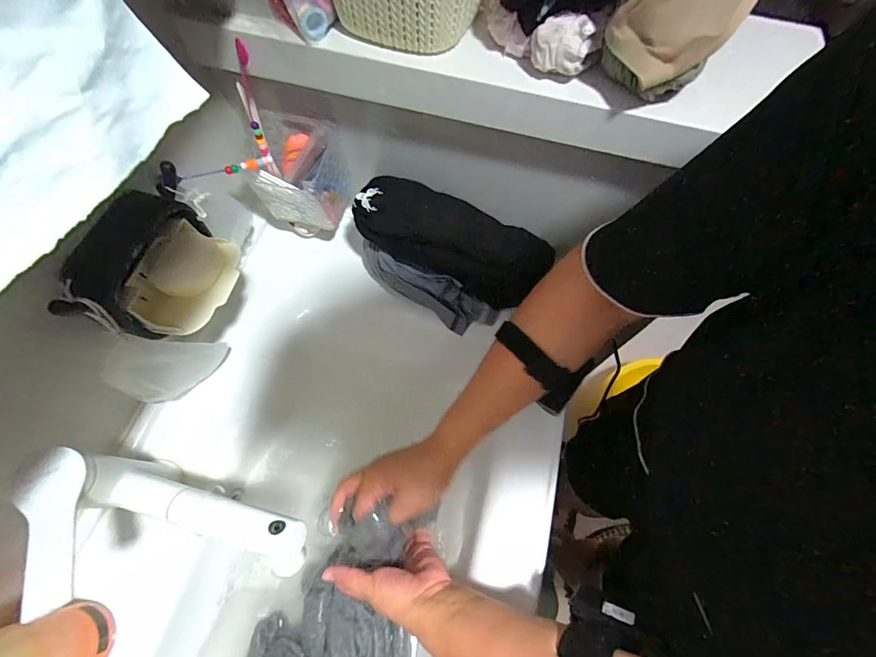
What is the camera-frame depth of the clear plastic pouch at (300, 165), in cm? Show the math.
Edges: (301, 116), (302, 232)
Physical size across the view ≈ 14.5 cm
Apparent size = sqrt((302 - 301)^2 + (232 - 116)^2) = 116 px
Focal length ≈ 400 px
Distance from the camera = focal length * physical size / apparent size = 400 * 14.5 / 116 = 50.0 cm
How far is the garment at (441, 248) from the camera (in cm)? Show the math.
Edges: (360, 190), (539, 281)
Physical size across the view ≈ 25.7 cm
Apparent size = sqrt((539 - 360)^2 + (281 - 190)^2) = 201 px
Distance from the camera = focal length * physical size / apparent size = 400 * 25.7 / 201 = 51.1 cm
